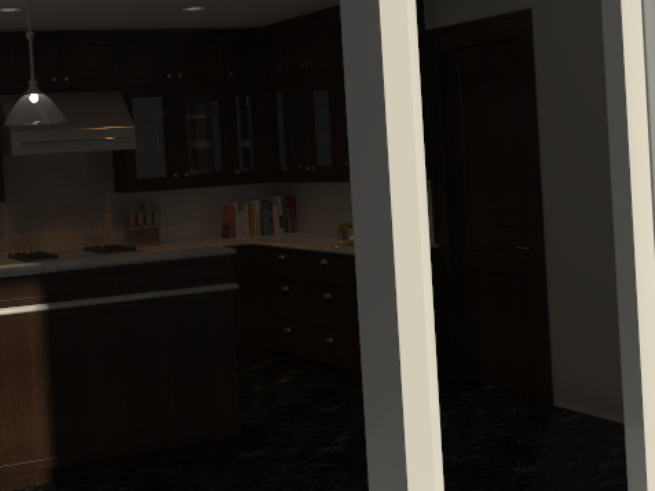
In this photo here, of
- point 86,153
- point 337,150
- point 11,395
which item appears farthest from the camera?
point 86,153

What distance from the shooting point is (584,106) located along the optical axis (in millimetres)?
6767

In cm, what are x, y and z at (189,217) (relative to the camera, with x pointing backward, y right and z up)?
(-982, -112, 23)

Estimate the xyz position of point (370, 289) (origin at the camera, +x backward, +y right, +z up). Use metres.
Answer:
(-2.48, 0.09, -0.09)

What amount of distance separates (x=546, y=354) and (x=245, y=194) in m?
3.57

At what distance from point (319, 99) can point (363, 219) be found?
6.49m

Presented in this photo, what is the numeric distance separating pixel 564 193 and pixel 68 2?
3.21m

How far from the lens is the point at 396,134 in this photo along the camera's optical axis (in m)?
2.38

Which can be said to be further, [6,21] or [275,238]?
[275,238]

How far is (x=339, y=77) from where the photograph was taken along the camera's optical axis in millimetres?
8589

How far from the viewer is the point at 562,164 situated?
6991 mm

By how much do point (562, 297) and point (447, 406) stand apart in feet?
3.15

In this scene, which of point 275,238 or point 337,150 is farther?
point 275,238

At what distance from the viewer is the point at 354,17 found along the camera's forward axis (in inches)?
95.9

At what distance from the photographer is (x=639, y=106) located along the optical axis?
2764 millimetres

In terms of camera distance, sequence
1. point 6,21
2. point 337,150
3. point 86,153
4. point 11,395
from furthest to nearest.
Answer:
point 86,153
point 337,150
point 6,21
point 11,395

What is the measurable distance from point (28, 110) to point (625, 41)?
13.0ft

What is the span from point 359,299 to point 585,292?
4.61 meters

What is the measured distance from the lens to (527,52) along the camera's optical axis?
23.4 ft

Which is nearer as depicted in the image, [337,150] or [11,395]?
[11,395]

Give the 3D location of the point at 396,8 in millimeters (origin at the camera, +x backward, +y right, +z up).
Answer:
(-2371, 136, 465)

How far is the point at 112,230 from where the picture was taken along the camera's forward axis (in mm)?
9513

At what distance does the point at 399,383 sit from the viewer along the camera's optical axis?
2417 mm
